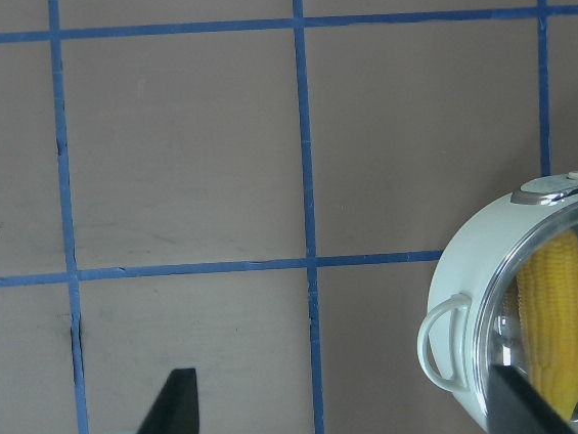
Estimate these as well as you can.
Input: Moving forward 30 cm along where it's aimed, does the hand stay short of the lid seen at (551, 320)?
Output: No.
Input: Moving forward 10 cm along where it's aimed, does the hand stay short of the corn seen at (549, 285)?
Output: Yes.
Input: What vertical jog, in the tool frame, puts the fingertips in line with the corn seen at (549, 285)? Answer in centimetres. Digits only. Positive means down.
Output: 3.1
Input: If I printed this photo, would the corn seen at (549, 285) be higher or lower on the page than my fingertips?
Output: Higher.
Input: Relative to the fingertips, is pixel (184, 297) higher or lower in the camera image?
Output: Higher.
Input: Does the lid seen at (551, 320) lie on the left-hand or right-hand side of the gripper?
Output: right
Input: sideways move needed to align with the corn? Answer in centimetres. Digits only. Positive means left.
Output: -19.3
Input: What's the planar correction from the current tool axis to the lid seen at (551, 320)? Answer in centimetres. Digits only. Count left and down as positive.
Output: (-19.7, 6.2)
